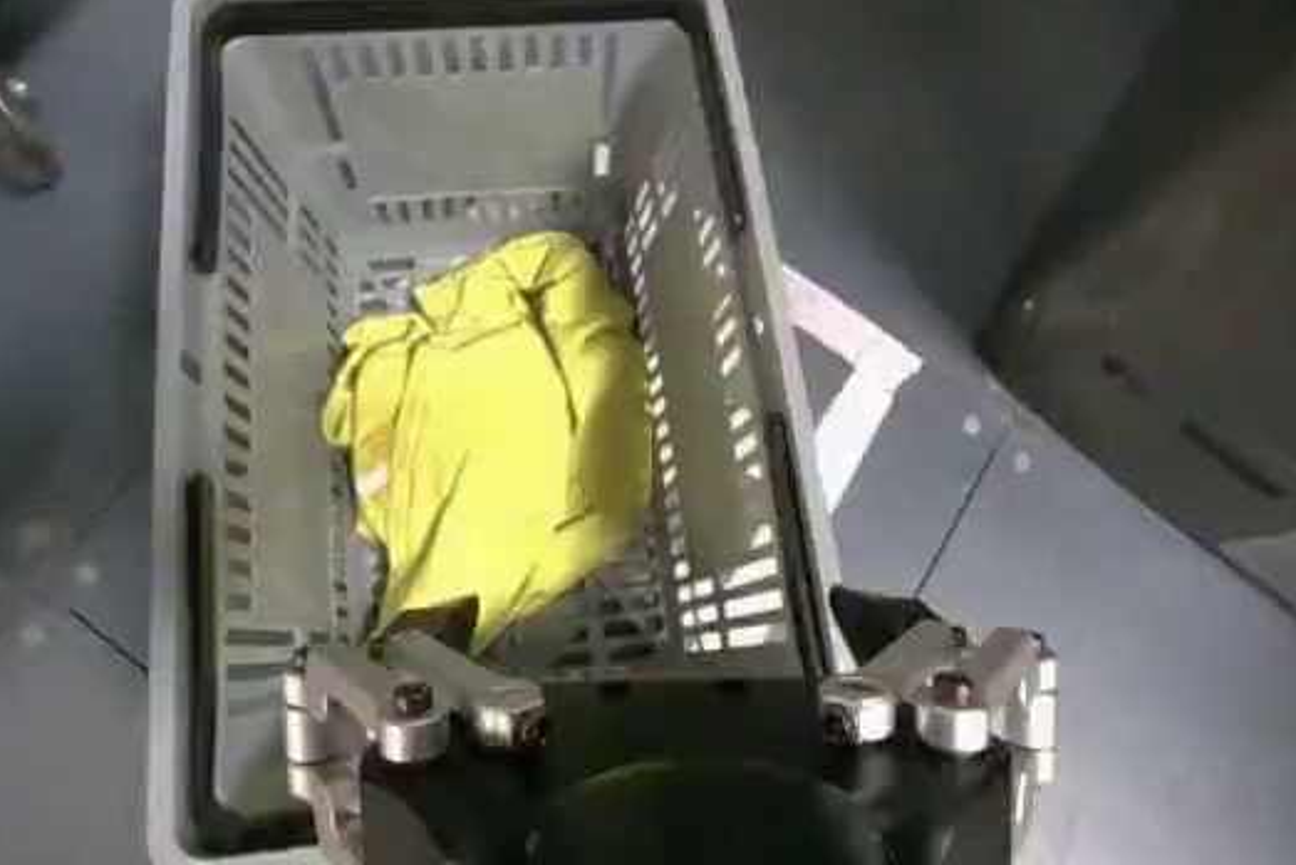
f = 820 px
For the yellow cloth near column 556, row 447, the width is 20.5 centimeters.
